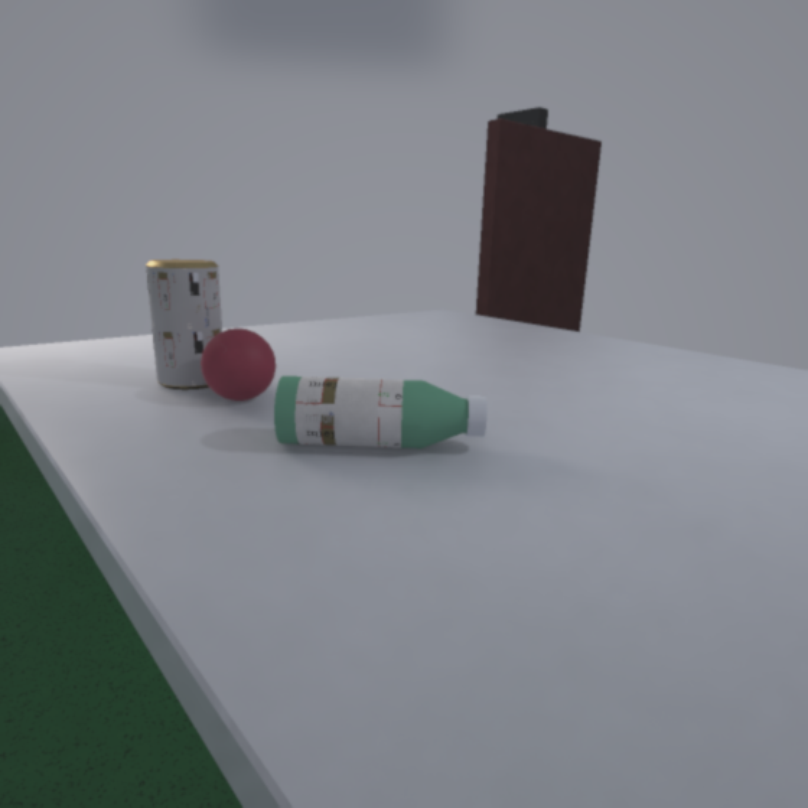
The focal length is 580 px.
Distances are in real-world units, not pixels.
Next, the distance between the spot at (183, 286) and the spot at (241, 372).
around 11.0 cm

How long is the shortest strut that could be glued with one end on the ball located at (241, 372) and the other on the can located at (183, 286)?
around 2.1 cm

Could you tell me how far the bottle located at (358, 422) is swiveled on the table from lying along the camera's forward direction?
around 89°

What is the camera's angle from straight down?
around 73°

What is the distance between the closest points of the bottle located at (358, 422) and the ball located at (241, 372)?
around 7.1 cm

